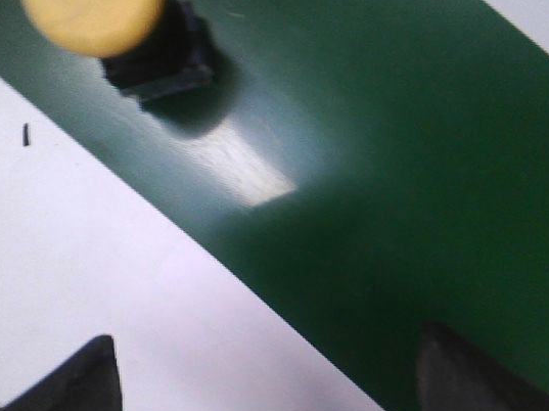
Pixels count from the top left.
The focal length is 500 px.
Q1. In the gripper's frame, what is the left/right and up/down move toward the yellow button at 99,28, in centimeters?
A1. Left: 4.4 centimeters; up: 7.4 centimeters

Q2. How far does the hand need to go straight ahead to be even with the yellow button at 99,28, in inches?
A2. Approx. 1.5 inches

